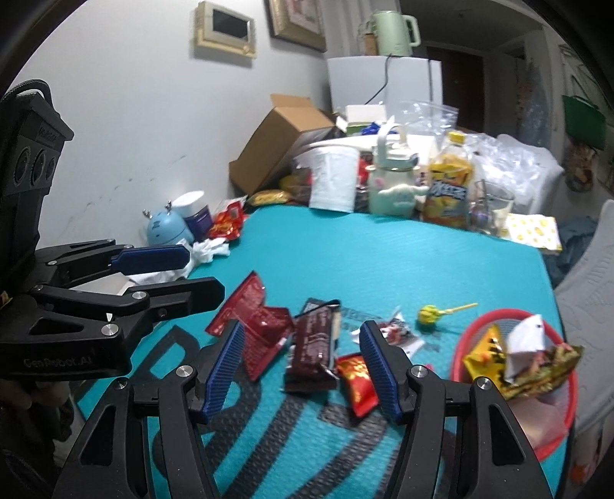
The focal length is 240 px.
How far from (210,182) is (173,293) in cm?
50.6

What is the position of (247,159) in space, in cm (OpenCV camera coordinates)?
(-13.4, -25.1, 52.9)

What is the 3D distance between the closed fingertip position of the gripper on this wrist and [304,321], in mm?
130

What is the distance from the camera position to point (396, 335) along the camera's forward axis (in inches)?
9.04

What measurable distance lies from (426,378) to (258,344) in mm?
196

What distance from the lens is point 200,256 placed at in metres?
0.388

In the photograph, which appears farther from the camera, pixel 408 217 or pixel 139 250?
pixel 408 217

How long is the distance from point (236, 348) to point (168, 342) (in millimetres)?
250

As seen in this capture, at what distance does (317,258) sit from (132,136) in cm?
42.0

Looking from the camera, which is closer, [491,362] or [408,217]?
[491,362]

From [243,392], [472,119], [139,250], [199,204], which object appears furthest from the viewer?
[472,119]

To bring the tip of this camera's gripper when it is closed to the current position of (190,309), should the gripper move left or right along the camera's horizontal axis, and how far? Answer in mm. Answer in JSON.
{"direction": "left", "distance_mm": 57}

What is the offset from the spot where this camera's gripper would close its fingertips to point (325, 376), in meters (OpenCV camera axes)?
(0.020, 0.067, 0.066)

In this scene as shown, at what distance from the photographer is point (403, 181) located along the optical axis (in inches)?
15.05

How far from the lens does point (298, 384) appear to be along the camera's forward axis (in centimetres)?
21.3

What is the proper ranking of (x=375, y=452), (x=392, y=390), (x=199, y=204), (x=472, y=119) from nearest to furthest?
(x=392, y=390), (x=375, y=452), (x=199, y=204), (x=472, y=119)

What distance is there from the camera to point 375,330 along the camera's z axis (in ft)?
0.345

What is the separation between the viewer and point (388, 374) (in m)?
0.076

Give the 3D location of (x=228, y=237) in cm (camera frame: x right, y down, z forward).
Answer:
(-13.8, -4.7, 42.6)

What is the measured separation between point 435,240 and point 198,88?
1.981ft

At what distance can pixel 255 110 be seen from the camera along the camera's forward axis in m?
0.601

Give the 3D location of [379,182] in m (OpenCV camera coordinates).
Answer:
(0.142, -0.145, 0.399)

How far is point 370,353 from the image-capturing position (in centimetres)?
9.7

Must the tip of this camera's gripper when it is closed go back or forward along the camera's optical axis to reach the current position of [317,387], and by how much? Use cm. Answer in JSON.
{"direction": "forward", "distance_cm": 7.1}

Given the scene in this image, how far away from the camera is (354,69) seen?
29.72 inches

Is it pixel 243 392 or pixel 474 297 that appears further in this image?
pixel 474 297

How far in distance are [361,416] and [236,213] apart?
40.7 centimetres
